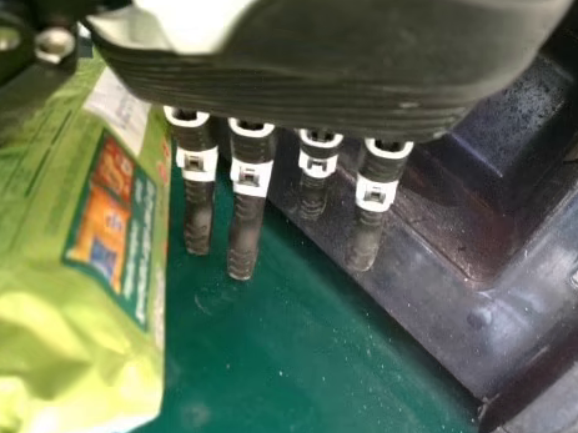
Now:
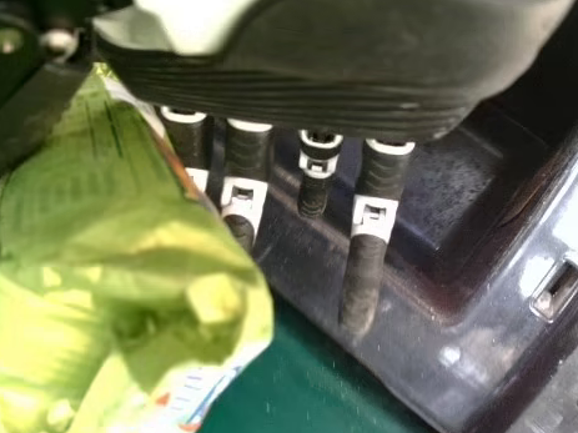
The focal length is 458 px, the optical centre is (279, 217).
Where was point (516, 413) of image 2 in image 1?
[534, 394]
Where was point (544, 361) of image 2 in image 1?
[574, 340]
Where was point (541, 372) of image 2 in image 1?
[567, 353]
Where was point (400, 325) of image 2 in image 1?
[431, 284]
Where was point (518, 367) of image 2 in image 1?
[549, 338]
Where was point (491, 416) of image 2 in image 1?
[515, 385]
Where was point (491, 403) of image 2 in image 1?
[517, 371]
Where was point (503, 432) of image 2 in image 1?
[520, 409]
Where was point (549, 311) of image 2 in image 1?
out of view
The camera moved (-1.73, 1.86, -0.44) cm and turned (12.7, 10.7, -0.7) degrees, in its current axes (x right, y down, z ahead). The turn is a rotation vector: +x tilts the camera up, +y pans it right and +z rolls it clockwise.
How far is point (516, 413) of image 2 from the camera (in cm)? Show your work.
In image 1: (534, 394)
Lens distortion: too large to triangulate
Depth: about 11.6 cm
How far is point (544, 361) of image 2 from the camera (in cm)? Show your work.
In image 1: (574, 340)
Lens distortion: too large to triangulate
Depth: about 12.3 cm
